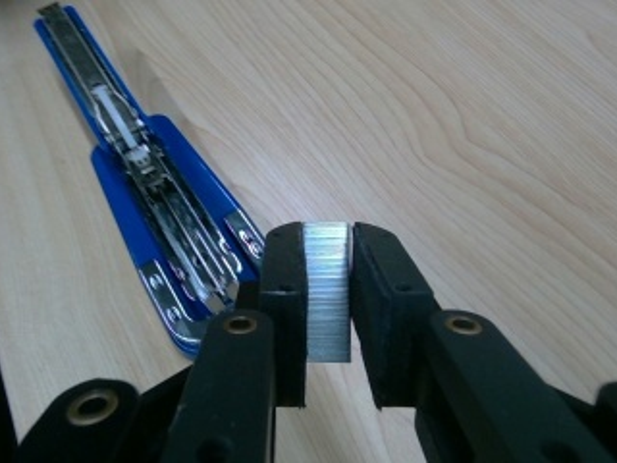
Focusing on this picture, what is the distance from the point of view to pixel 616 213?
19.9 centimetres

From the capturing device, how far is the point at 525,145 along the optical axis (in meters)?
0.22

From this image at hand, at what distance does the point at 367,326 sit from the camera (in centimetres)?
8.6

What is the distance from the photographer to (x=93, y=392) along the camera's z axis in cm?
5.8

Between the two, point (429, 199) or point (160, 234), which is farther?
point (429, 199)

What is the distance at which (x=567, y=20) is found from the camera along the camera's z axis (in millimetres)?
260

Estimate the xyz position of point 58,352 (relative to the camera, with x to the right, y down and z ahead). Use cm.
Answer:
(-11.1, 5.4, 18.1)

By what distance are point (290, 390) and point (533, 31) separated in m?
0.27

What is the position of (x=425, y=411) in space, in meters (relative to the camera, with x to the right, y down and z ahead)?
(0.020, 0.031, 0.074)

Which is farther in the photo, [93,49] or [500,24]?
[500,24]

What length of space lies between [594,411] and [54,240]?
0.742 feet

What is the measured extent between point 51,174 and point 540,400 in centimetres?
25.1

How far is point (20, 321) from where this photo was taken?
0.19 meters

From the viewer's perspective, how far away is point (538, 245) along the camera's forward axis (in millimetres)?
194

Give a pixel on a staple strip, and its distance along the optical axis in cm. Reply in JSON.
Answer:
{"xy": [328, 290], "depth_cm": 9.9}

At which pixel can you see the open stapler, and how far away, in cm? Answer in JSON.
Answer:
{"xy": [145, 193], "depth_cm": 18.5}

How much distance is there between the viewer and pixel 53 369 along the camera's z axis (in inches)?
7.00

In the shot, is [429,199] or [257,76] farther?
[257,76]

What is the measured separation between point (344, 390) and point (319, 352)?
0.08 metres
